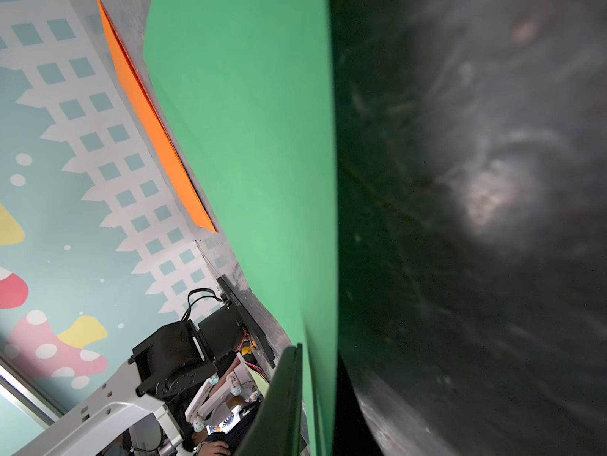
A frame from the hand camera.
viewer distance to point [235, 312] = 40.6 centimeters.
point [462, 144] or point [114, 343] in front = Point [462, 144].
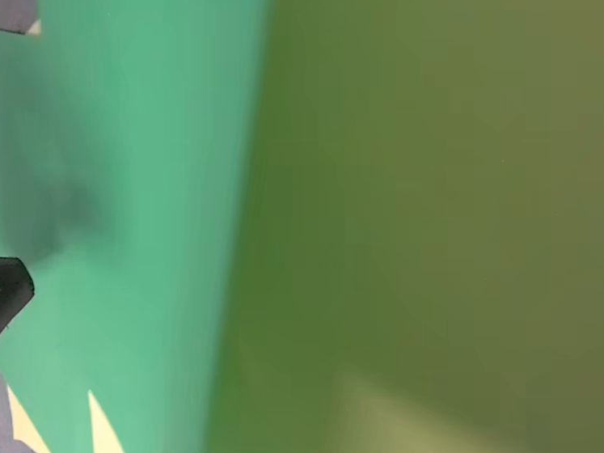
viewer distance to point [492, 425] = 10.2 centimeters.
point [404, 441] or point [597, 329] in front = Point [597, 329].
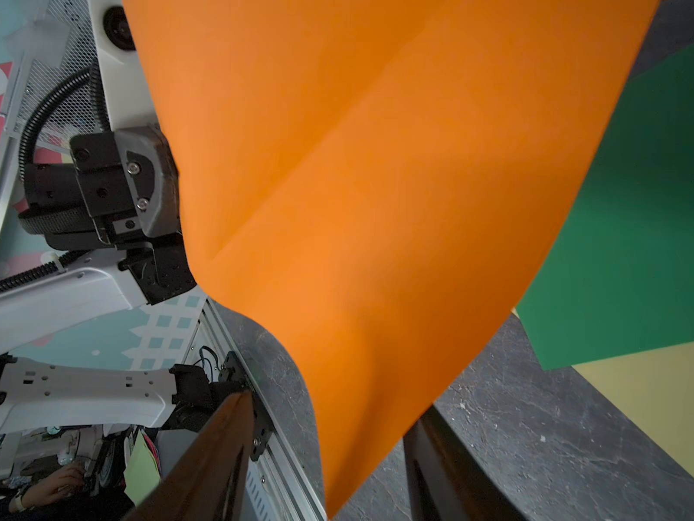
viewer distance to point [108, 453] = 96.5 centimeters.
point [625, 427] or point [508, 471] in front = Point [625, 427].
